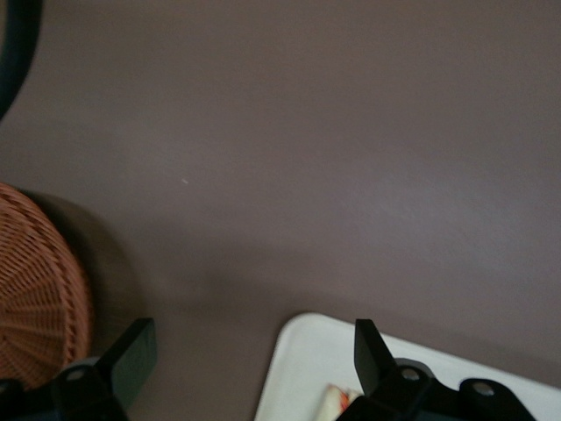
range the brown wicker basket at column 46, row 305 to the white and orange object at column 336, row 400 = 11.9 inches
